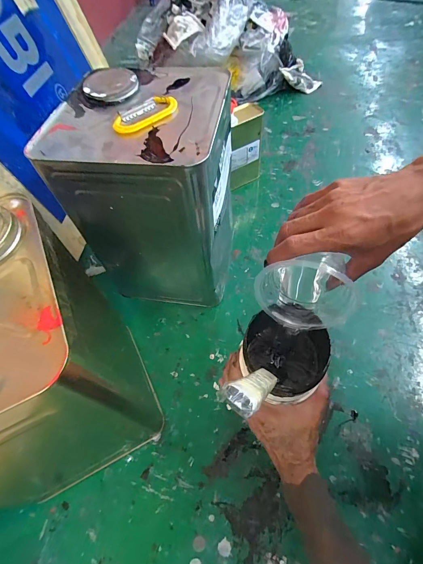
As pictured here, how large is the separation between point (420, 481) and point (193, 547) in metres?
0.352

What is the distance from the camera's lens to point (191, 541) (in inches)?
16.41

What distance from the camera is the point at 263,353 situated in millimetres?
404

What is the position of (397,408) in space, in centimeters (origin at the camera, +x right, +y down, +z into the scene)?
(31.8, 21.6, 49.3)

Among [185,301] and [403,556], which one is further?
[185,301]

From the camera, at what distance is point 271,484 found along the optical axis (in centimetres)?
44.1

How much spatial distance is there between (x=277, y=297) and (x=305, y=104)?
91.1cm

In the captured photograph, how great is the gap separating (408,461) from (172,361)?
0.419 m

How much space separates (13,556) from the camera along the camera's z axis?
414mm

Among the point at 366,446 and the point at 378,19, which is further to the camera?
the point at 378,19

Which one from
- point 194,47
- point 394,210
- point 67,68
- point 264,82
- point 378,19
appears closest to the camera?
point 394,210

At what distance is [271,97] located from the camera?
1.000 meters

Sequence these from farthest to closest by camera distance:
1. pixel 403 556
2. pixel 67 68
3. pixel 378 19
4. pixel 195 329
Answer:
pixel 378 19 → pixel 67 68 → pixel 195 329 → pixel 403 556

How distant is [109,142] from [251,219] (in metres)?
0.439

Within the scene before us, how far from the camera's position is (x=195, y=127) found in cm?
37.1

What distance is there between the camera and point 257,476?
448 mm

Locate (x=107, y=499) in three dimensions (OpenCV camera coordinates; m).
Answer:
(-0.163, 0.342, 0.453)

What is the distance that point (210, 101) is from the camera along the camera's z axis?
39.8cm

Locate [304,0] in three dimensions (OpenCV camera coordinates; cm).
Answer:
(49.6, -149.7, 153.3)

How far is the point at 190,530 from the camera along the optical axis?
0.424 metres

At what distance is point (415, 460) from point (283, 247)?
1.390ft

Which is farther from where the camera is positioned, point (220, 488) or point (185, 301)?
point (185, 301)

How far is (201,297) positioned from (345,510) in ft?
1.386
